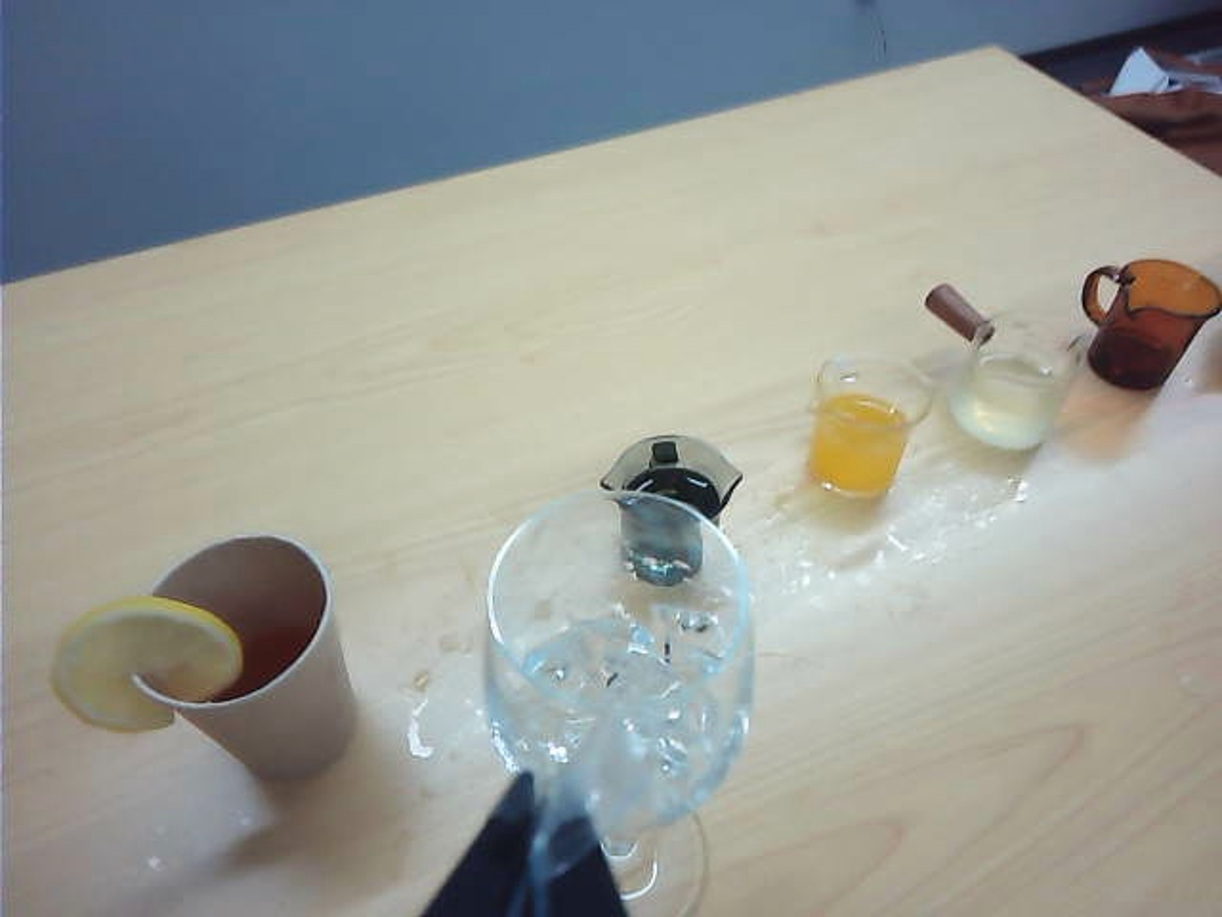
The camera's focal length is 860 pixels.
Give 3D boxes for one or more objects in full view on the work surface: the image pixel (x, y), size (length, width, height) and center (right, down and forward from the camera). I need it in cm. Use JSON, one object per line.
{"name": "orange juice glass cup", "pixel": [867, 409], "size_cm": [6.5, 6.2, 5.0], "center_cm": [14.5, -1.5, 48.9]}

